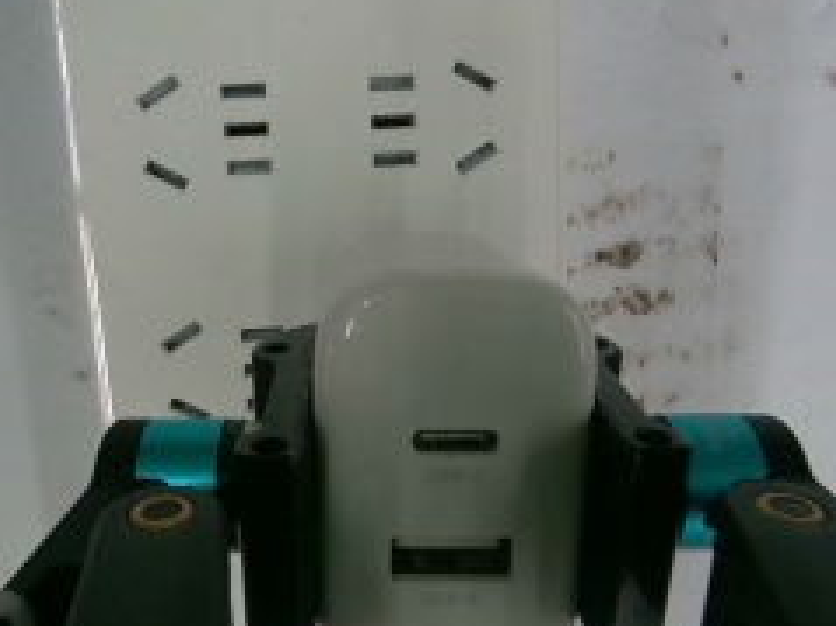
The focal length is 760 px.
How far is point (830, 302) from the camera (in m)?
0.171
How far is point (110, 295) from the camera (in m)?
0.134
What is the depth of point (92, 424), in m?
0.167
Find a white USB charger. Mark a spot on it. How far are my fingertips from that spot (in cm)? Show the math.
Where the fingertips would meet: pixel (408, 386), depth: about 11.2 cm
White USB charger: pixel (449, 484), depth: about 8.6 cm
Ahead = object depth - fingertip depth = 8.6 - 11.2 = -2.6 cm
Right of the fingertips: about 0.3 cm
Down from the fingertips: about 1.0 cm
Distance = sqrt(ahead^2 + right^2 + down^2) = sqrt((-2.6)^2 + 0.3^2 + 1.0^2) = 2.8 cm
